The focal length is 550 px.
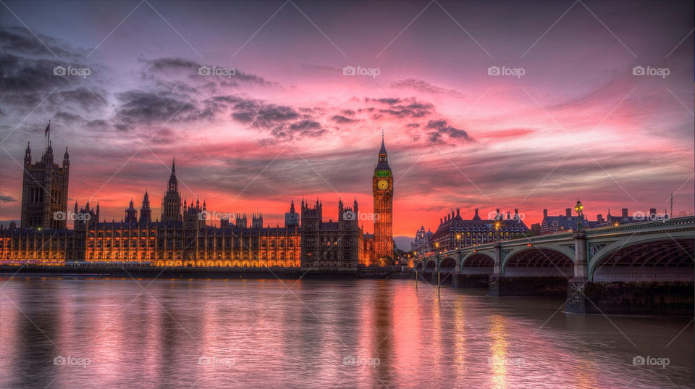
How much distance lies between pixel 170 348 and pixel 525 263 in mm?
50679

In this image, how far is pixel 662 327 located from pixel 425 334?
1565cm

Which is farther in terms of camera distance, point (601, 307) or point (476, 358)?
point (601, 307)

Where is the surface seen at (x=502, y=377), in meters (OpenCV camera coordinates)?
(5.00, 5.90, 17.86)

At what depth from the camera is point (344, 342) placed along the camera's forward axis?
25.1 metres

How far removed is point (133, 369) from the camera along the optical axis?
18.7m

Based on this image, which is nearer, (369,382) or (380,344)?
(369,382)

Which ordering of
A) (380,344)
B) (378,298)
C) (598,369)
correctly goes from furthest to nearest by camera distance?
1. (378,298)
2. (380,344)
3. (598,369)

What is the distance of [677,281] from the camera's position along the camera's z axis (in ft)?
136

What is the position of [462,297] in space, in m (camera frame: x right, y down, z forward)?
(12.58, 11.20, 60.38)

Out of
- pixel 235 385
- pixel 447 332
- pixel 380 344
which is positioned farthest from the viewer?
pixel 447 332

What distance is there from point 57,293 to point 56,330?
125 ft

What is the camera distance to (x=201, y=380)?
672 inches

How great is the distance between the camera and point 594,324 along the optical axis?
33.4 m

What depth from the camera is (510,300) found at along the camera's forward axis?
184ft

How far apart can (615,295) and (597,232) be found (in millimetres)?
5302

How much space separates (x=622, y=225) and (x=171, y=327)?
28.6 metres

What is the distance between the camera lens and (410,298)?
2324 inches

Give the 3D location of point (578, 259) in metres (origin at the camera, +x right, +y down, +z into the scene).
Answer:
(17.28, 4.87, 41.41)

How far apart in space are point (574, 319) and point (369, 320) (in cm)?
1392

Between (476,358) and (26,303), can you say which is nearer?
(476,358)

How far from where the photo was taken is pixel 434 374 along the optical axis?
18.2 metres

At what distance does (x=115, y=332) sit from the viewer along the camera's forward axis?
2772 cm
